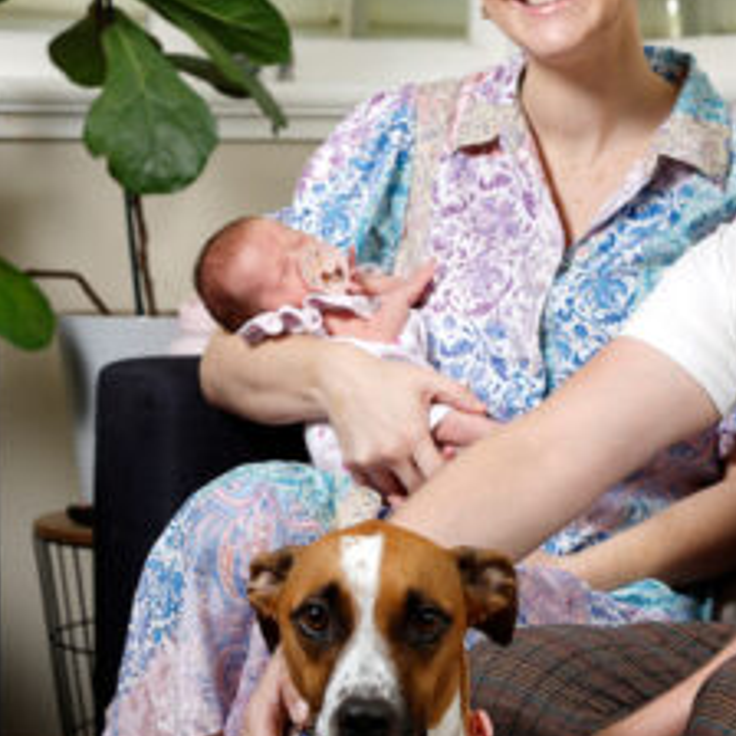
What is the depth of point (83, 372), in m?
2.969
